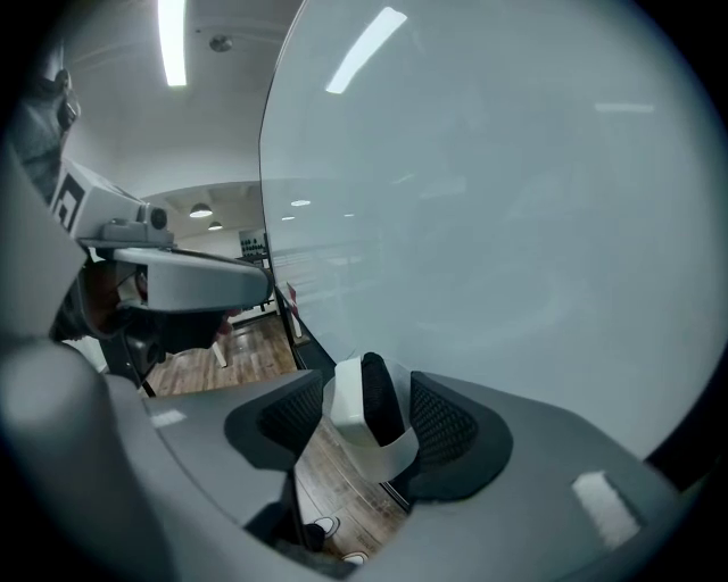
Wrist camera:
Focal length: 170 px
Q: how far away is the surface at (333, 265) from the surface at (248, 152)
a: 116.9 inches
b: 243.0 inches
A: a
Q: How far from the camera would you say the surface at (501, 292) is?
a: 1.5 inches
b: 0.8 inches
c: 2.8 inches
A: c
Q: Give the depth of the surface at (365, 268) relative to the camera.
a: 6.3 inches
b: 1.0 inches
c: 1.8 inches
d: 3.4 inches
A: a
Q: What's the depth of the surface at (257, 324) in this frame?
a: 91.1 inches
b: 56.5 inches
c: 35.0 inches
A: a
Q: If I drew a straight line from the surface at (257, 324) to the surface at (456, 211), how long would it be?
a: 112.7 inches
b: 246.3 inches
c: 538.2 inches
d: 51.6 inches
A: a
